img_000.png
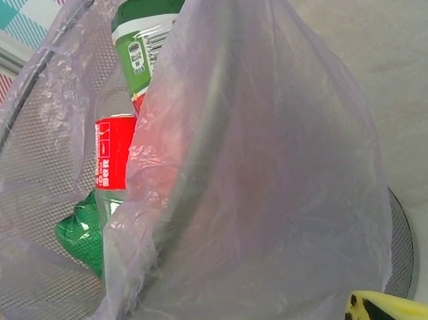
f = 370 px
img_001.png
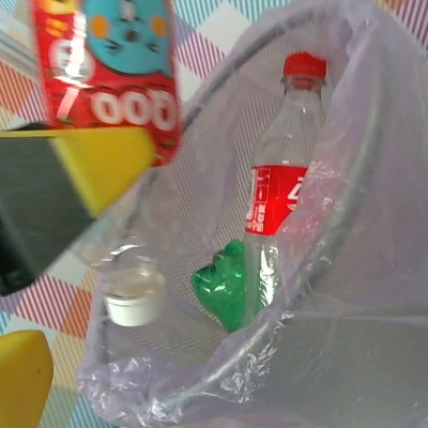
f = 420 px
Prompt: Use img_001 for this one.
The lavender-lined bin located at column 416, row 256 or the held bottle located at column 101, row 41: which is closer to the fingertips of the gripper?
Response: lavender-lined bin

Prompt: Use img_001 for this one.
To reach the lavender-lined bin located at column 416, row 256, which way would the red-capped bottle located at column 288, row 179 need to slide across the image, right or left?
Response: right

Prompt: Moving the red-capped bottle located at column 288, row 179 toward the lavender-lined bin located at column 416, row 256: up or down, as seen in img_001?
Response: down

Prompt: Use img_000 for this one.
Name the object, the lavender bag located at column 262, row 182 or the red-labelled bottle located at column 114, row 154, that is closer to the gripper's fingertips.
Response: lavender bag

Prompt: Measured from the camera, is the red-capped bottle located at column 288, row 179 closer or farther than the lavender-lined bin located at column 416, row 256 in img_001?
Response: farther

